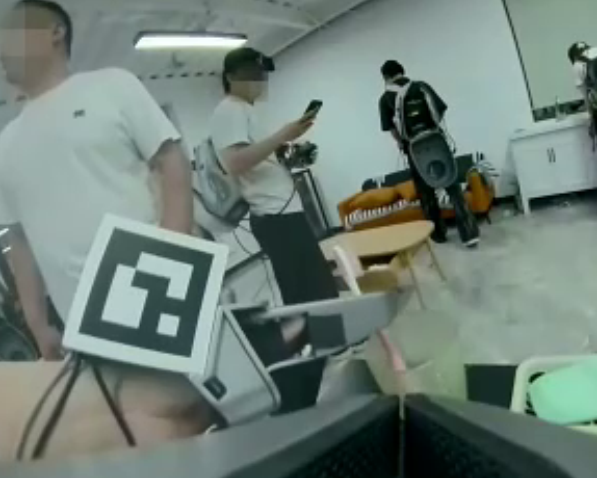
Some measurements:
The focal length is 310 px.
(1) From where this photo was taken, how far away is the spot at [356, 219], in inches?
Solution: That's 135.9 in.
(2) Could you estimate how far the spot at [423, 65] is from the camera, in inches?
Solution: It's 120.5 in away.
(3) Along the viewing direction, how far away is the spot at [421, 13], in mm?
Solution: I'd say 2858 mm.
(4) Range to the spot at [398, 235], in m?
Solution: Looks like 1.859 m.
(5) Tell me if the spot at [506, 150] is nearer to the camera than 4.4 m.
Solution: Yep.
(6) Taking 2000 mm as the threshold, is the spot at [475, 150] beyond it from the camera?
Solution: Yep.
